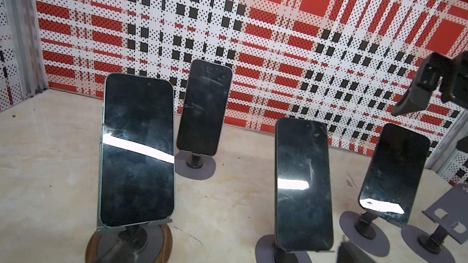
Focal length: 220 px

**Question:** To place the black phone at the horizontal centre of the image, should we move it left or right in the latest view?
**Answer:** left

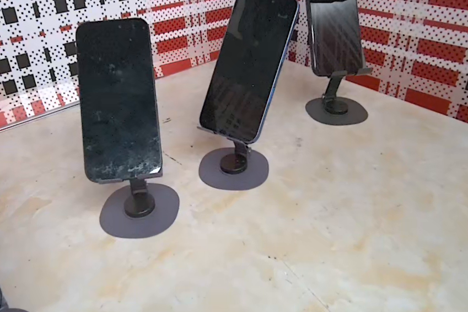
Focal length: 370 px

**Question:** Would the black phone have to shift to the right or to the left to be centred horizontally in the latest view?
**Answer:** right

